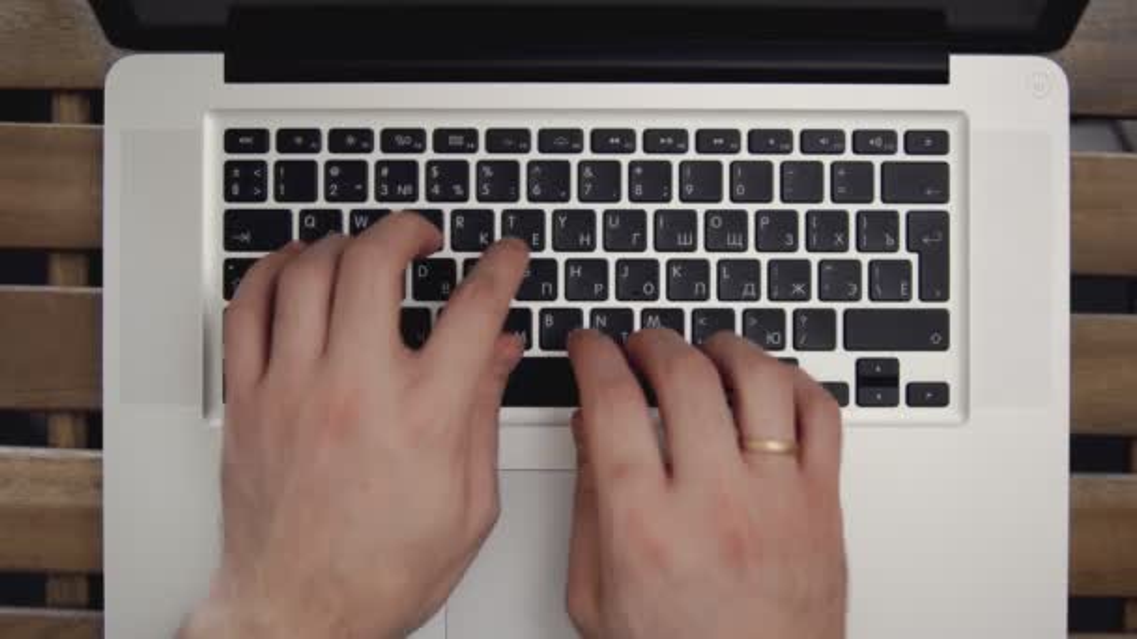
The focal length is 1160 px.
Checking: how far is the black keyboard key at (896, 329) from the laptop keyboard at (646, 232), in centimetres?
10.2 centimetres

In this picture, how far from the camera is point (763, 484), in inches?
15.8 inches

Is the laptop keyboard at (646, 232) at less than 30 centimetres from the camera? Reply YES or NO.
NO

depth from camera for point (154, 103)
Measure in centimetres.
44.7 centimetres

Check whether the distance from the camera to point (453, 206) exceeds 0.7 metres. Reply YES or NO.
NO

